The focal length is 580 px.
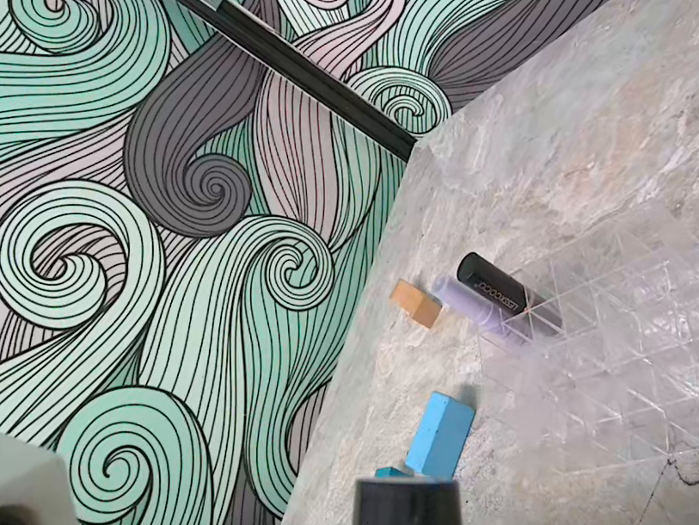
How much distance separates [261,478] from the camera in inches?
28.41

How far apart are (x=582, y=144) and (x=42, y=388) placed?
1.869 ft

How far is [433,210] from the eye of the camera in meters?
0.60

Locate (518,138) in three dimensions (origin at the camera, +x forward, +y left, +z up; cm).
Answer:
(50.7, -15.5, 10.5)

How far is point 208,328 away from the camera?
721mm

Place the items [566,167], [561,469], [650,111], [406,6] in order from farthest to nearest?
[406,6] → [566,167] → [650,111] → [561,469]

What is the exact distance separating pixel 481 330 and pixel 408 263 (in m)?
0.16

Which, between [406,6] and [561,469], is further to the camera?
[406,6]

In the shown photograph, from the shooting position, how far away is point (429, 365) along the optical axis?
50.2 cm

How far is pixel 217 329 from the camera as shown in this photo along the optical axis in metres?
0.73

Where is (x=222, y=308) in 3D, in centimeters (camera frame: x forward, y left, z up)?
(73.5, 15.2, -5.0)

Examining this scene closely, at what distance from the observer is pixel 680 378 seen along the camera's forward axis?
0.962 feet

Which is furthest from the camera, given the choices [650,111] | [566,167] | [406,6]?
[406,6]

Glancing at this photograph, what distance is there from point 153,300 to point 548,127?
0.48 m

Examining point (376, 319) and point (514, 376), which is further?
point (376, 319)

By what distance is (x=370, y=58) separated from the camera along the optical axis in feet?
2.62

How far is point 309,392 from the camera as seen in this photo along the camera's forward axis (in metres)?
0.77

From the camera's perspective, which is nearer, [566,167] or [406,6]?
[566,167]

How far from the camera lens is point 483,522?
1.230 ft

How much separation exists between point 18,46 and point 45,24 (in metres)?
0.04

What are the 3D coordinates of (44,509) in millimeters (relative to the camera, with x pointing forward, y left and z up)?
(145, 70, -53)

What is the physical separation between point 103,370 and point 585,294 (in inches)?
20.29

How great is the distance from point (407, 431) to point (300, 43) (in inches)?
21.55
